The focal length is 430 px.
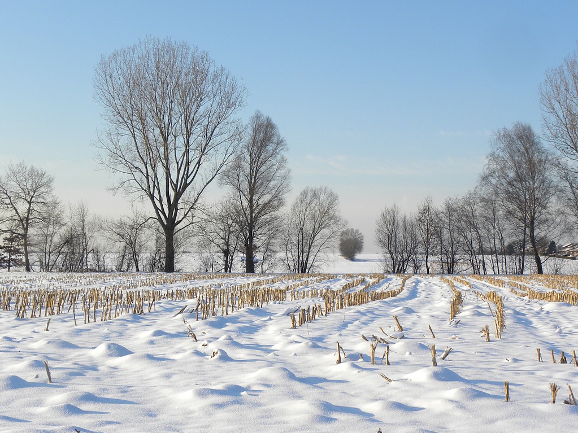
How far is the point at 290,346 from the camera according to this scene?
4678mm

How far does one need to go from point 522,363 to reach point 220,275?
16801mm

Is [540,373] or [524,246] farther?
[524,246]

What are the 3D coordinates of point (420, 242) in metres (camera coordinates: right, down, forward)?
(13.67, 2.69, 45.00)

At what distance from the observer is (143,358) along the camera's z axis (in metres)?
4.08

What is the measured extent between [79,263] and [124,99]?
2825 centimetres

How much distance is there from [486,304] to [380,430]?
25.8 ft

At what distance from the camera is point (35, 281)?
1544 cm

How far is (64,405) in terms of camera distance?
270 centimetres

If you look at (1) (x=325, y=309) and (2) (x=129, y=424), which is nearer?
(2) (x=129, y=424)

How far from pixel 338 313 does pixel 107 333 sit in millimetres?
3701

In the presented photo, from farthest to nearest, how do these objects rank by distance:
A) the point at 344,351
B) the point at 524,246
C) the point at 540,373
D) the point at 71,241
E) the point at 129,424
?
the point at 71,241 → the point at 524,246 → the point at 344,351 → the point at 540,373 → the point at 129,424

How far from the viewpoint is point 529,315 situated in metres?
7.47

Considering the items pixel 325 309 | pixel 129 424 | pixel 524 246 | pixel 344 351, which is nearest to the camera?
pixel 129 424

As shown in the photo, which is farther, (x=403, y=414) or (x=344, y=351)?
(x=344, y=351)

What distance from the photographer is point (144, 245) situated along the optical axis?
155 ft

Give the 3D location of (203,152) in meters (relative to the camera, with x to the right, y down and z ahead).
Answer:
(-4.97, -3.72, 25.33)

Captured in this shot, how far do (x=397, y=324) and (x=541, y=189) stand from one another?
96.1 ft

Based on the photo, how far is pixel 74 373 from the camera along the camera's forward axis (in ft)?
11.9

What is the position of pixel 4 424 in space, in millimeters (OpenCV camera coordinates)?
(-1542, 1126, 2401)

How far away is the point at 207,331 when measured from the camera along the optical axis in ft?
19.0

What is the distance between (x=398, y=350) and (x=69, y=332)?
13.2 feet

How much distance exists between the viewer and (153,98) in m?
24.1
